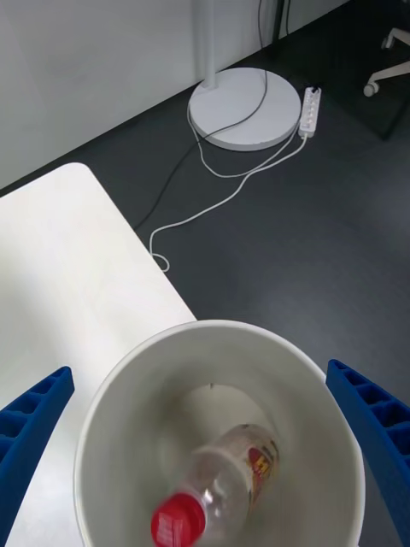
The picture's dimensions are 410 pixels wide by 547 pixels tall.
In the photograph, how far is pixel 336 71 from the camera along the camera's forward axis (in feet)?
6.22

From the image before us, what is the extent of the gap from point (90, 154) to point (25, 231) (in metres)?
1.22

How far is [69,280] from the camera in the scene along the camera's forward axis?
1.860ft

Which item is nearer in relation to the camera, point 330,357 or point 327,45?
point 330,357

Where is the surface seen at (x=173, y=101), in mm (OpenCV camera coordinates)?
(-152, -958, 1827)

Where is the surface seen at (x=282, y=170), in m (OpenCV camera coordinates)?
(0.380, -0.497, 1.576)

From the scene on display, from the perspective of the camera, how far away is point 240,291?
51.72 inches

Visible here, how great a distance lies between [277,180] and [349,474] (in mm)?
1452

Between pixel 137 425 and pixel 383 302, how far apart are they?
1173 millimetres

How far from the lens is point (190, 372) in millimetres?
387

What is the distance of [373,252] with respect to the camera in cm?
135.4

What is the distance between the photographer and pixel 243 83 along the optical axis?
1.78 m

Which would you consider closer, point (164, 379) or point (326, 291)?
point (164, 379)

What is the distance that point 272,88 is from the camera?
1.76 metres

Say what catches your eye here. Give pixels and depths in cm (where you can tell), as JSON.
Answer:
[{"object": "gray bin", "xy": [110, 428], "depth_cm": 29.0}, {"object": "power strip", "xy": [309, 110], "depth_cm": 167.8}, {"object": "plastic bottle", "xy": [226, 479]}]

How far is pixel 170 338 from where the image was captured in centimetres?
28.9

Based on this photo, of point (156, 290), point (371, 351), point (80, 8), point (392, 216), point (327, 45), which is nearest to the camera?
point (156, 290)

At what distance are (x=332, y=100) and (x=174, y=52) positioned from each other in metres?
0.87
